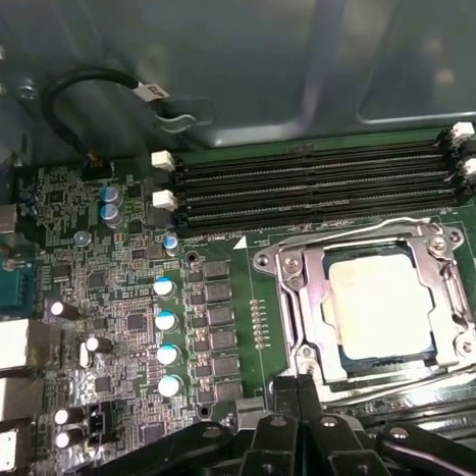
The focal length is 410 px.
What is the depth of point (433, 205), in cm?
19.9
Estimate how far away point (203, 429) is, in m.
0.104
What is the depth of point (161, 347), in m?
0.165
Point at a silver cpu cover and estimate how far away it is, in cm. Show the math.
Location: (371, 295)
Edge pixels: (285, 326), (464, 294)
Apparent span = sqrt((464 - 285)**2 + (326 - 294)**2) = 182 px
Actual span ~ 8.2 cm
Depth = focal length * actual span / apparent span = 410 * 8.2 / 182 = 18.5 cm
